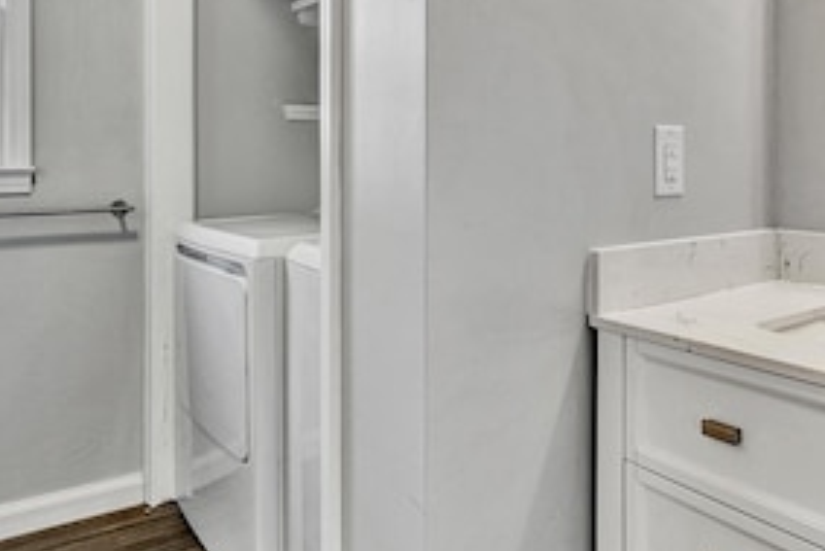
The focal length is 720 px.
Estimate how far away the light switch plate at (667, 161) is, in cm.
129.7
